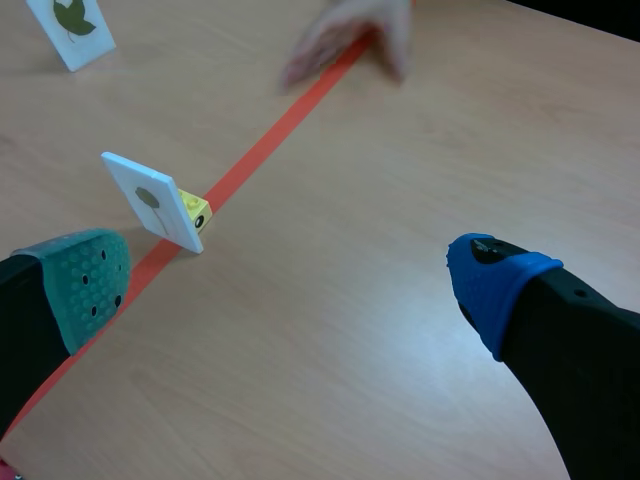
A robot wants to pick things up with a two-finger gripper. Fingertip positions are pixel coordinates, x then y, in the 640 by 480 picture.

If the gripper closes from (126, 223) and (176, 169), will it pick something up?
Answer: Yes

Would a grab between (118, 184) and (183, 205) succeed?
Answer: No

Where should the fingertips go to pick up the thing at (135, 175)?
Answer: [[128, 225], [170, 167]]

